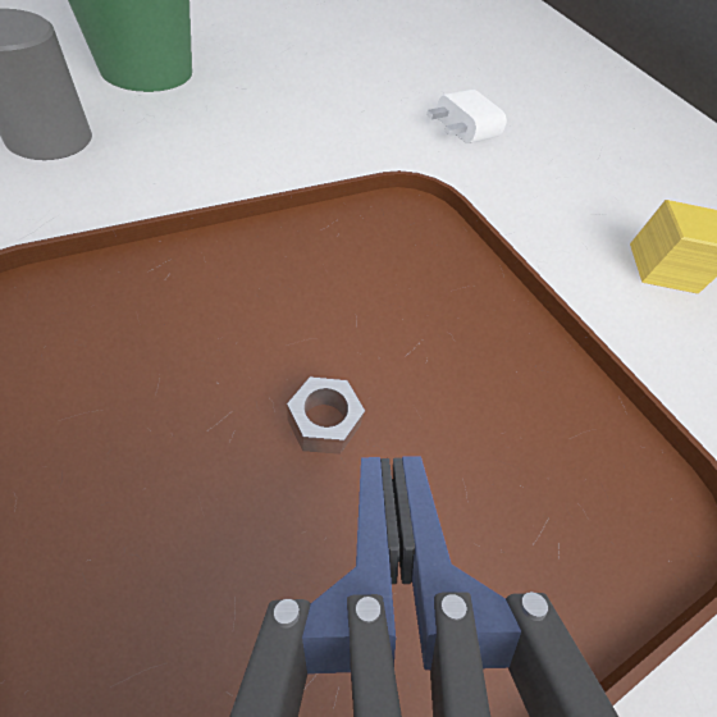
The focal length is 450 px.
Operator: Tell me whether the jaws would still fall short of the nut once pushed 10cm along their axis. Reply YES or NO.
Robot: NO
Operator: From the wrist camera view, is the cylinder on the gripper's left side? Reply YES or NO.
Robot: YES
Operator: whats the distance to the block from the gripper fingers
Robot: 21.9cm
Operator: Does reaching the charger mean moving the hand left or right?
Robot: right
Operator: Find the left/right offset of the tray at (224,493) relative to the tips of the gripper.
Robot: left: 5.6cm
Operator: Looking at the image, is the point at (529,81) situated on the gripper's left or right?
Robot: right
